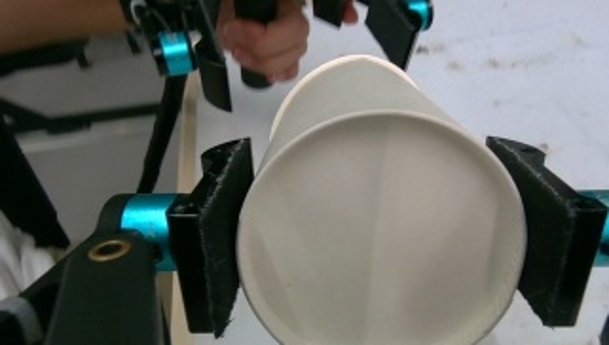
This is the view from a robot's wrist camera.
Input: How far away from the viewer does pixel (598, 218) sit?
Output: 2.7 inches or so.
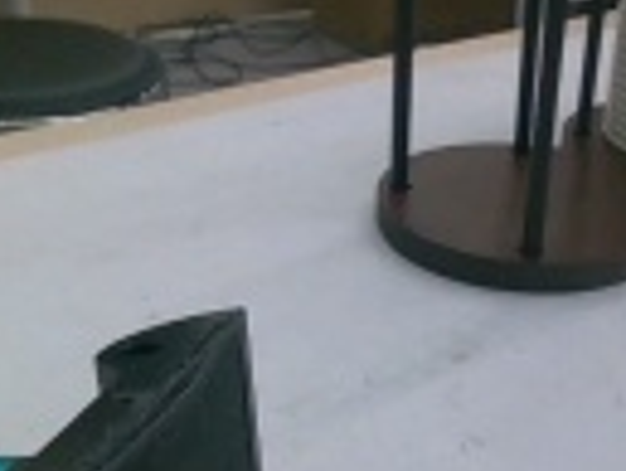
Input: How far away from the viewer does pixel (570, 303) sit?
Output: 13.3 inches or so.
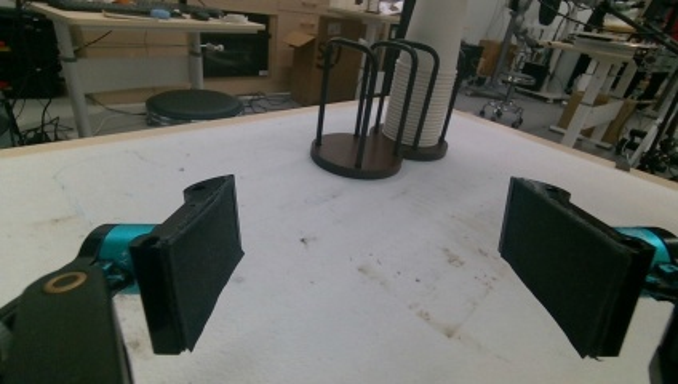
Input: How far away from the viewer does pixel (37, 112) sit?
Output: 79.3 inches or so.
